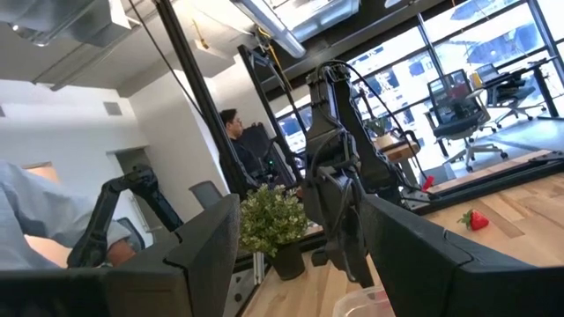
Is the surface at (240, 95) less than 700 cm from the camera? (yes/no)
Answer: Yes.
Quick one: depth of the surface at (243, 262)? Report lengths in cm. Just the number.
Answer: 87.5
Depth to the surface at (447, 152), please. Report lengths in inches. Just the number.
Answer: 155.2
